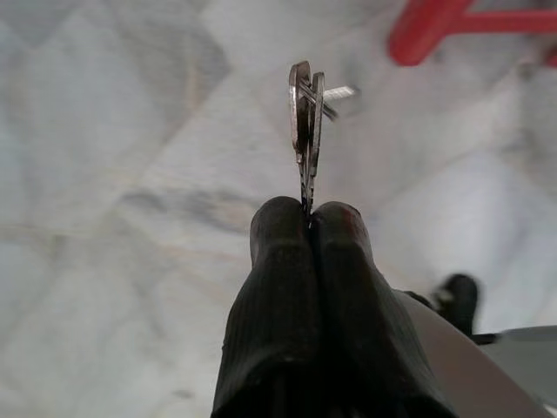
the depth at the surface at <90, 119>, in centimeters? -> 80.7cm
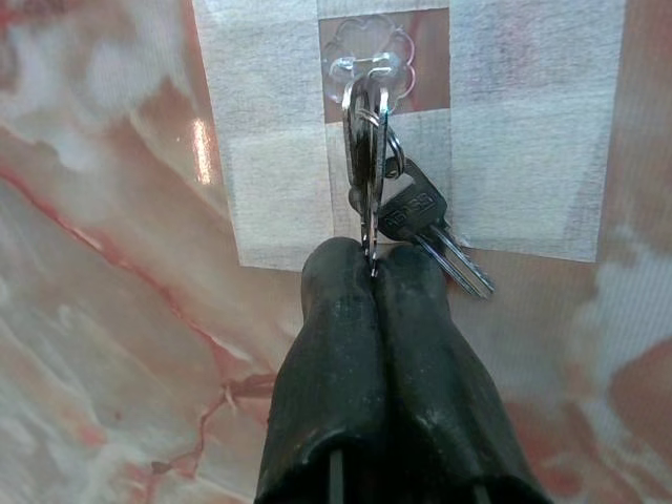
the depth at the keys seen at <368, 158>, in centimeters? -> 10.3cm
